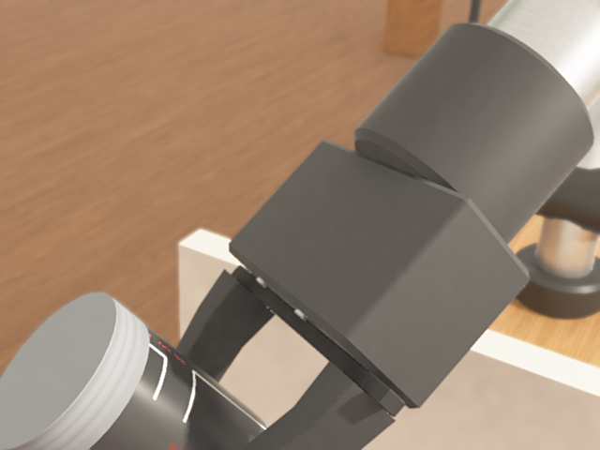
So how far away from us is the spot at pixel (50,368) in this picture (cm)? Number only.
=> 28
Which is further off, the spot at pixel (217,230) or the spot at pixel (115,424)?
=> spot at pixel (217,230)
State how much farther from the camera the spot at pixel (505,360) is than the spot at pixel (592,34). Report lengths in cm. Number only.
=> 9
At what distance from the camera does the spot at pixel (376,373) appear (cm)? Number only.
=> 28
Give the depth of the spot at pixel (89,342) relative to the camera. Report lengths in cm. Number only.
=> 28
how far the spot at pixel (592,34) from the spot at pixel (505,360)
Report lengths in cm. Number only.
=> 16
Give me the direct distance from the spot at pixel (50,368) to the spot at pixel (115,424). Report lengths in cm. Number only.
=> 3
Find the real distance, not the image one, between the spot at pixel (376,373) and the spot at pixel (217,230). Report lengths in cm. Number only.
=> 206
